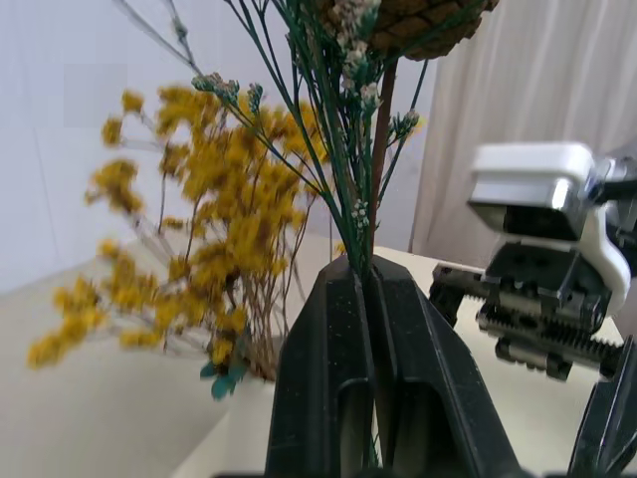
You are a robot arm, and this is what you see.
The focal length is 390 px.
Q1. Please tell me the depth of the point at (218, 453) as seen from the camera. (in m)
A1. 0.326

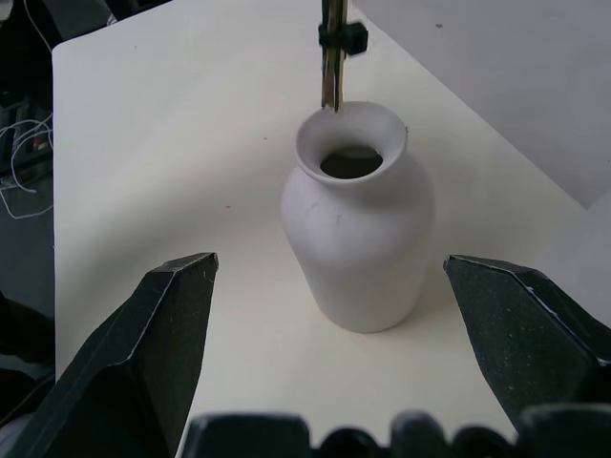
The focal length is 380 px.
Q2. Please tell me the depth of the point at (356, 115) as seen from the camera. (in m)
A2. 0.173

